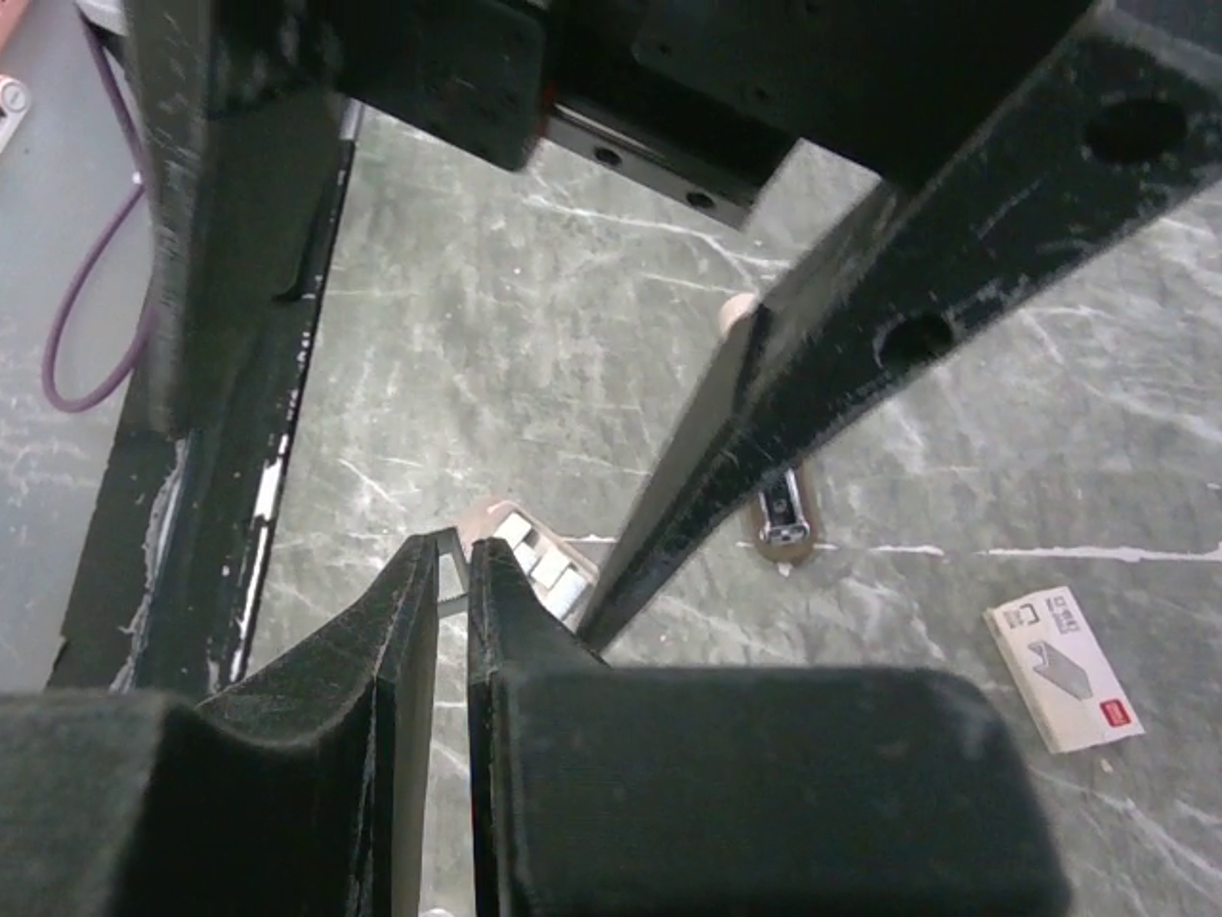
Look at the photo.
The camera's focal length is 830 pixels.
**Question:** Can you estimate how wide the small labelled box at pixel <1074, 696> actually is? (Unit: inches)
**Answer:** 1.2 in.

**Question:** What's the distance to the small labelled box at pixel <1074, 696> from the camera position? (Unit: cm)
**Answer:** 29.0 cm.

